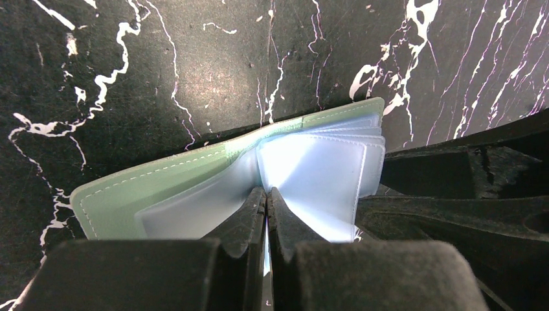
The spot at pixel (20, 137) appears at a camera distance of 8.7cm.
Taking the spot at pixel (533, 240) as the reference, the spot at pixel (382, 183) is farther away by 7.9cm.
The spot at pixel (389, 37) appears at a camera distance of 14.9cm.
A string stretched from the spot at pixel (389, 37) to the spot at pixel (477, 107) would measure 15.1cm.
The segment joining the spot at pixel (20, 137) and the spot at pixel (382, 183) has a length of 17.2cm.
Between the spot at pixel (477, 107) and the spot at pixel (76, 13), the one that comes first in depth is the spot at pixel (76, 13).
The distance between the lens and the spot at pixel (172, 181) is 11.9cm.
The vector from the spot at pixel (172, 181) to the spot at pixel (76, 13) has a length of 6.6cm.
